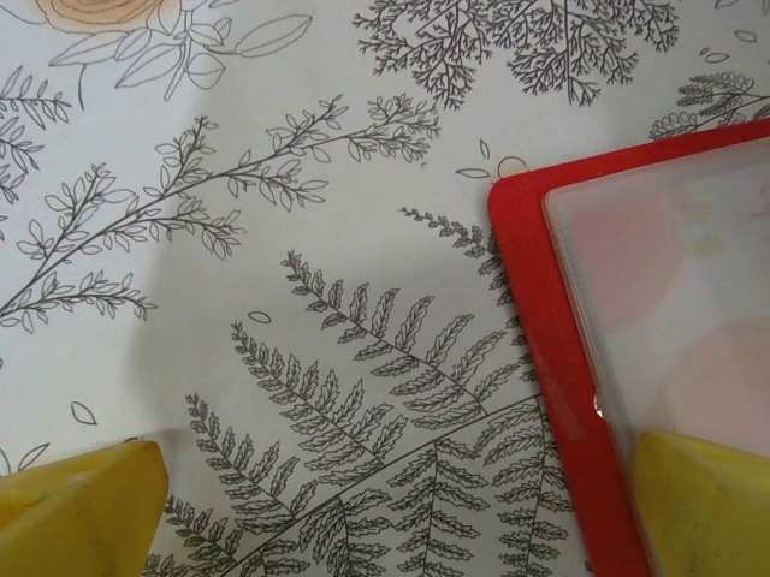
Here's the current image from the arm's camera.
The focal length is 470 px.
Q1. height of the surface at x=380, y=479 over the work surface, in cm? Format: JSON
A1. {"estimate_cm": 0.0}

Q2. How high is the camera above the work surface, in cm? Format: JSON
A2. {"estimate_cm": 10.5}

